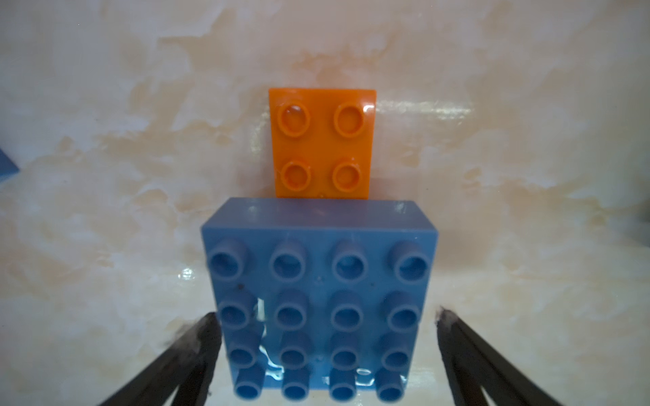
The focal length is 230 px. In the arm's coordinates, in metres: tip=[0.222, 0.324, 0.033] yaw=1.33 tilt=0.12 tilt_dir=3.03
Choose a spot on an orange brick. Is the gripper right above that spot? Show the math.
Orange brick: at (322, 144)
Spot straight below the gripper: (324, 329)
Offset right in the image ≈ -0.002 m
Offset up in the image ≈ 0.071 m
Image right, in the arm's axes = (cos(yaw), sin(yaw)) = (cos(1.33), sin(1.33)) = (0.238, 0.971)
Image up, in the arm's axes = (-sin(yaw), cos(yaw)) = (-0.971, 0.238)
Move = offset right × image right + offset up × image up = -0.002 × (0.238, 0.971) + 0.071 × (-0.971, 0.238) = (-0.069, 0.015) m
Target = tip + move = (0.222, 0.324) + (-0.069, 0.015) = (0.153, 0.339) m
Distance to move = √((-0.069)² + 0.015²) = 0.071 m
Lined up (within 0.02 m)? 0.071 ≥ 0.02, so no
